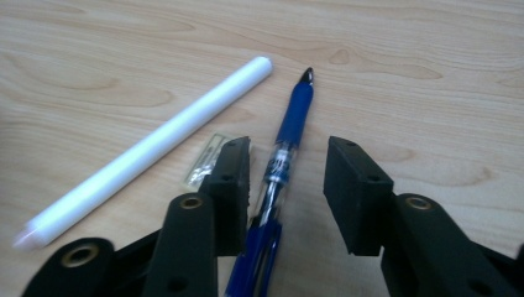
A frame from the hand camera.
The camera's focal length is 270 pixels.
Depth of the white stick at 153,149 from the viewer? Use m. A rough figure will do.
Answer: Somewhere near 0.13 m.
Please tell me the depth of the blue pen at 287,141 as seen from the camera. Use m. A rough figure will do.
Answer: 0.13 m from the camera.
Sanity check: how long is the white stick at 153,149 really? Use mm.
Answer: 145 mm, roughly.
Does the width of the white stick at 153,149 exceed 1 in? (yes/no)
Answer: no
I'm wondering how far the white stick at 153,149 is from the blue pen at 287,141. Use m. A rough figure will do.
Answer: Looks like 0.06 m.
